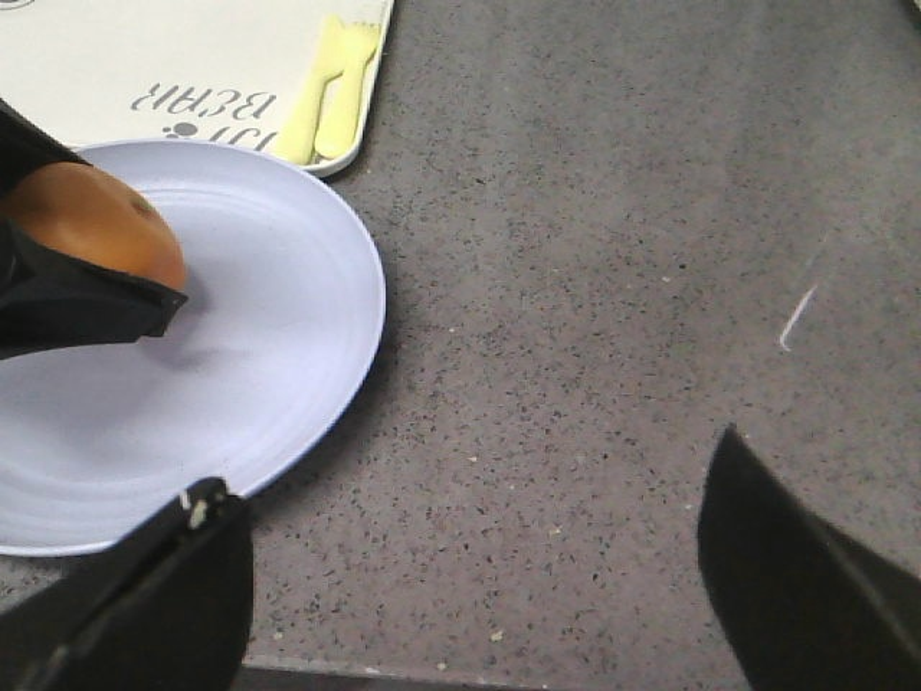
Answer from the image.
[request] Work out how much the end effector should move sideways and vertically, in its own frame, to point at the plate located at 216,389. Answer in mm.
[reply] 112 mm to the left; 66 mm down
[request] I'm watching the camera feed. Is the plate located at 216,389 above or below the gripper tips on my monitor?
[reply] above
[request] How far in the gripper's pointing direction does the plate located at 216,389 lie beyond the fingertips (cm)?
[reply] about 19.0 cm
